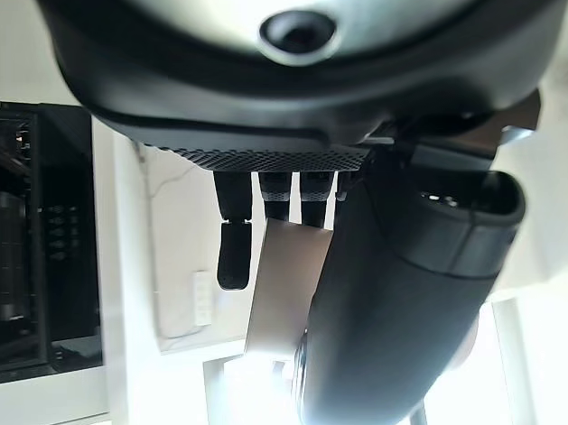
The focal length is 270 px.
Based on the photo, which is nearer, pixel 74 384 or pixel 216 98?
pixel 216 98

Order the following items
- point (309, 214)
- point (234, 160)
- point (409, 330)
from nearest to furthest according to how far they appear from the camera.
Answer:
point (409, 330)
point (234, 160)
point (309, 214)

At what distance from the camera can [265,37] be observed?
4.8 cm

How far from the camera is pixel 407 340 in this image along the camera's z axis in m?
0.065

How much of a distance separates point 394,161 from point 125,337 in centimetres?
68.3

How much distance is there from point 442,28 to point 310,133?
0.029 m

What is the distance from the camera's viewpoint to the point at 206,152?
0.082m

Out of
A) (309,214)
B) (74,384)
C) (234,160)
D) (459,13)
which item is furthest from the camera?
(74,384)

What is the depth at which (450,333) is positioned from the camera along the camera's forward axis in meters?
0.062

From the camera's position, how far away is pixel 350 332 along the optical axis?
71 millimetres

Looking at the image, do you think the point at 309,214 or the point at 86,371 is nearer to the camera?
the point at 309,214

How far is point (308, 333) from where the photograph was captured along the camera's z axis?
93 mm

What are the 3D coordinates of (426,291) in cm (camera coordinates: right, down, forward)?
(3.2, 1.8, 5.9)

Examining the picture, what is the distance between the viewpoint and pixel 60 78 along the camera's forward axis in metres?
0.644

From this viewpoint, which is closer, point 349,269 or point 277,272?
point 349,269

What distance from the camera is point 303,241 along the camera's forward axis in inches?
5.69

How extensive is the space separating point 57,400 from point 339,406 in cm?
72.6

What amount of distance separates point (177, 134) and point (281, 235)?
90mm

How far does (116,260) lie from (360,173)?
65.0 cm

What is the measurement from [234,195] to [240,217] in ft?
0.043

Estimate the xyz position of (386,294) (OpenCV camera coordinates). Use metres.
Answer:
(0.024, 0.019, 0.063)

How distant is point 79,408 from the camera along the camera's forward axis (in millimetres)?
552

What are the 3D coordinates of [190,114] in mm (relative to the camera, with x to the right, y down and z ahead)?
(-19, -21, 60)
